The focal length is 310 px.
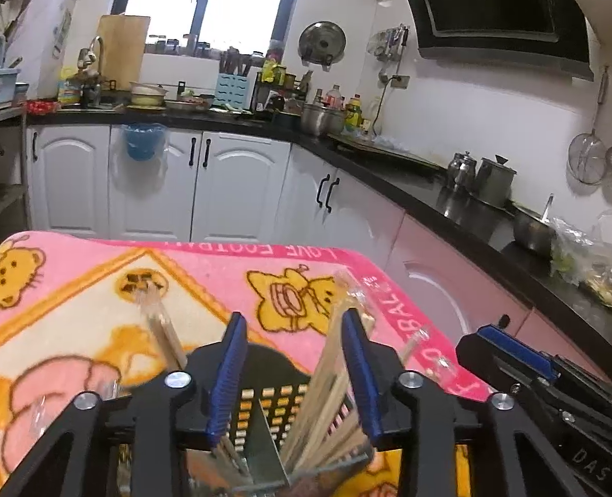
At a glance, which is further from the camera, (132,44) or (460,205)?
(132,44)

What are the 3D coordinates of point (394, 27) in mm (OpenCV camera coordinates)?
(555, -1333, 1492)

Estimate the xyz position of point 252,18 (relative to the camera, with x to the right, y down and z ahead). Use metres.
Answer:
(-0.311, -1.430, 1.539)

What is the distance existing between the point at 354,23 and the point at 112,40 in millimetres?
1488

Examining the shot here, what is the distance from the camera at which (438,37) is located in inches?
42.50

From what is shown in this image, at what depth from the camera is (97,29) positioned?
112.5cm

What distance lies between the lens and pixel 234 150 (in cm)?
129.8

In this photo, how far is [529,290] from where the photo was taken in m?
0.399

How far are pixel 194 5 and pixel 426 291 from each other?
195.2 cm

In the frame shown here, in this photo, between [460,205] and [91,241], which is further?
[460,205]

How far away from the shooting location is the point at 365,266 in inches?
27.41

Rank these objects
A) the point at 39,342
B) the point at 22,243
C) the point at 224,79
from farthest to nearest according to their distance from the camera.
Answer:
the point at 224,79
the point at 22,243
the point at 39,342

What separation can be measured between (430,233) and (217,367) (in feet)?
2.080

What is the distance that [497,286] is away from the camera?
18.90 inches

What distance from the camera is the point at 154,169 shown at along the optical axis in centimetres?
120.7

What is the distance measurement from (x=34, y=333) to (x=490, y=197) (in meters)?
1.186

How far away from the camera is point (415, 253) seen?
26.98 inches

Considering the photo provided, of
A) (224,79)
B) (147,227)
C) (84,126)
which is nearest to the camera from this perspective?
(84,126)

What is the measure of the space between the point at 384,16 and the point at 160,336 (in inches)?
85.30

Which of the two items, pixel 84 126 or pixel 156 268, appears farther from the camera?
pixel 84 126

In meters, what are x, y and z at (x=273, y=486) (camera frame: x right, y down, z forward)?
(-0.018, 0.151, 0.156)

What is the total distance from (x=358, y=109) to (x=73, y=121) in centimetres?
145.8

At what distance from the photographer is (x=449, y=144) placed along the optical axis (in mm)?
1215
